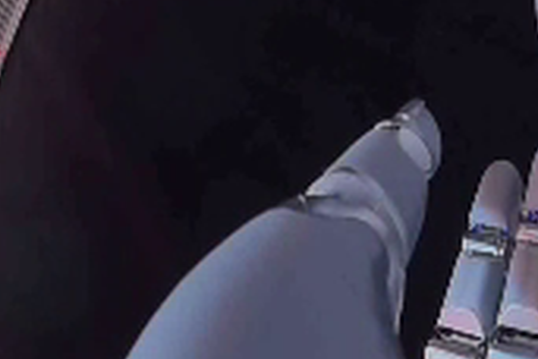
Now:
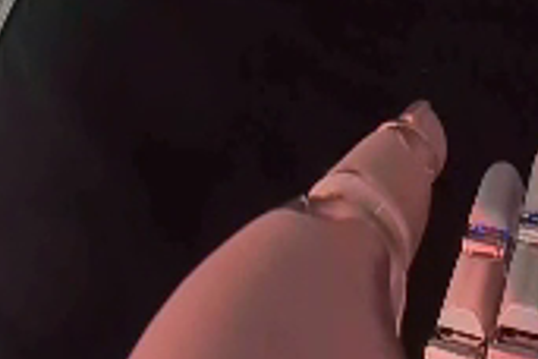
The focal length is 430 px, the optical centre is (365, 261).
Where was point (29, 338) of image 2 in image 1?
[60, 324]
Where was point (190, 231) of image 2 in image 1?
[216, 206]
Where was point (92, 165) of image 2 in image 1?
[115, 149]
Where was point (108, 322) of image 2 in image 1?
[138, 301]
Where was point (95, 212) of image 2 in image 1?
[121, 195]
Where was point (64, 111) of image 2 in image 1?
[84, 100]
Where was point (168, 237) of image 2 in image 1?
[194, 213]
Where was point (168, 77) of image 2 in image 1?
[187, 57]
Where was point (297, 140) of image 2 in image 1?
[318, 109]
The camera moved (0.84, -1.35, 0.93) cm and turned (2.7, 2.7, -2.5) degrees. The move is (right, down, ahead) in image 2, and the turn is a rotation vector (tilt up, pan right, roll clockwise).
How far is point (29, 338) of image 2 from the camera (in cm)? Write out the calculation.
Same point in image 1: (60, 324)
Lens distortion: too large to triangulate
Estimated depth ≈ 64.0 cm
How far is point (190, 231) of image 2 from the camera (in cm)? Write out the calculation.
Same point in image 1: (216, 206)
Lens distortion: too large to triangulate
Estimated depth ≈ 63.1 cm
